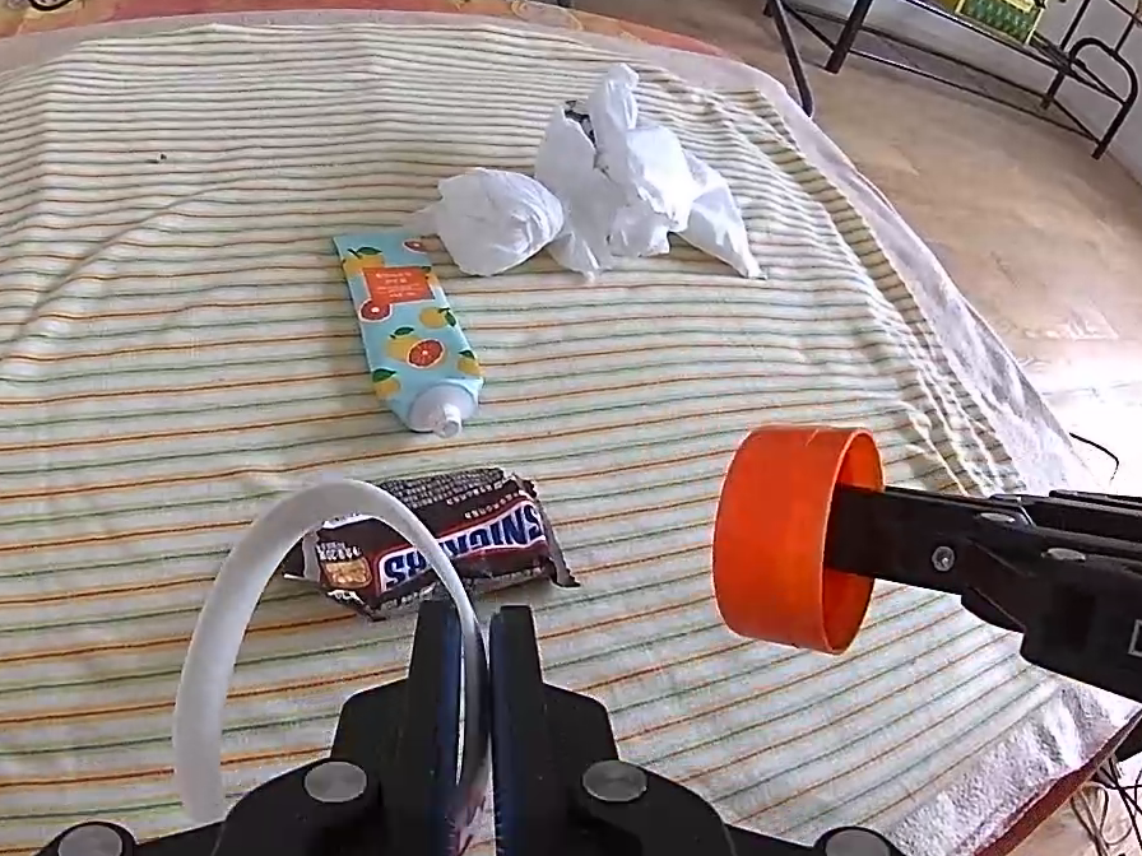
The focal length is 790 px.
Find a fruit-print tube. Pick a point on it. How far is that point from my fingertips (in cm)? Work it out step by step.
Where the fingertips would meet: pixel (466, 632), depth: about 13.1 cm
Fruit-print tube: pixel (418, 357), depth: about 27.6 cm
Ahead = object depth - fingertip depth = 27.6 - 13.1 = 14.5 cm
Right of the fingertips: about -1.7 cm
Down from the fingertips: about -6.0 cm
Distance = sqrt(ahead^2 + right^2 + down^2) = sqrt(14.5^2 + (-1.7)^2 + (-6.0)^2) = 15.8 cm
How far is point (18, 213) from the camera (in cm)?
28.7
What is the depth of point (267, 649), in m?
0.208
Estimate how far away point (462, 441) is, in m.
0.268
